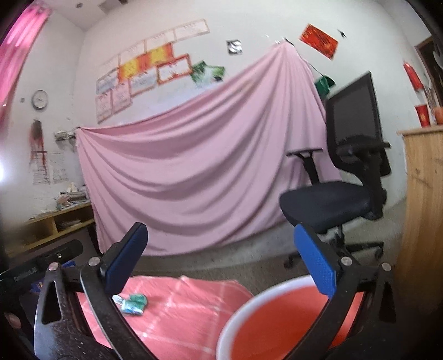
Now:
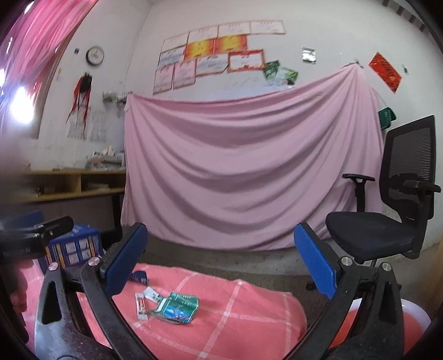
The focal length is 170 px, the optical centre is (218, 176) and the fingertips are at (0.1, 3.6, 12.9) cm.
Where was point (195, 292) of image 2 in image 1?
[146, 292]
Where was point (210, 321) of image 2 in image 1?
[155, 311]
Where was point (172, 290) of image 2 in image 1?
[130, 293]
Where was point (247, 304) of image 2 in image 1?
[184, 295]
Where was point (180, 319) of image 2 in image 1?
[134, 313]
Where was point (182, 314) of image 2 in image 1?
[136, 309]
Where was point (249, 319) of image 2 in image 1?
[184, 307]
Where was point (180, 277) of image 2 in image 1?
[137, 282]
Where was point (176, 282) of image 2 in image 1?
[134, 287]
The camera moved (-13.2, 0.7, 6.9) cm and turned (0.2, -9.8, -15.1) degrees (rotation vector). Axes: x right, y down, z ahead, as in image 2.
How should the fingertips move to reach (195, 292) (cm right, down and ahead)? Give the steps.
Match in image 1: (146, 292)
Lens distortion: too large to triangulate
Depth ≈ 26.2 cm
Right of the camera ≈ -4.3 cm
Down from the camera ≈ 21.7 cm
Offset = (right, down, depth) − fingertips = (-4.3, 21.7, 26.2) − (0.1, 3.6, 12.9) = (-4.4, 18.1, 13.3) cm
Is that point where the fingertips would close? no
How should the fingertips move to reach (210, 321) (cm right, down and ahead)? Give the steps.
Match in image 1: (155, 311)
Lens distortion: too large to triangulate
Depth ≈ 18.7 cm
Right of the camera ≈ -1.2 cm
Down from the camera ≈ 21.9 cm
Offset = (right, down, depth) − fingertips = (-1.2, 21.9, 18.7) − (0.1, 3.6, 12.9) = (-1.3, 18.3, 5.8) cm
Is that point where the fingertips would close? no
